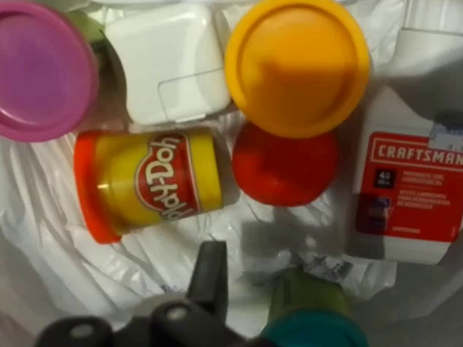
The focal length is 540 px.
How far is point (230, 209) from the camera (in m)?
0.258
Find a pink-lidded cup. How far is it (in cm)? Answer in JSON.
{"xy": [25, 71], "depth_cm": 19.1}
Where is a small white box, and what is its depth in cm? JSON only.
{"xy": [171, 63], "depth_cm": 21.2}
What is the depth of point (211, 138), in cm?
22.4
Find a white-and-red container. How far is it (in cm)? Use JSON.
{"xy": [415, 187], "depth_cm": 22.1}
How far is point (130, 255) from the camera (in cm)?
26.5
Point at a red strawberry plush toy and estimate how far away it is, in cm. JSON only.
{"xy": [286, 172], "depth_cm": 21.7}
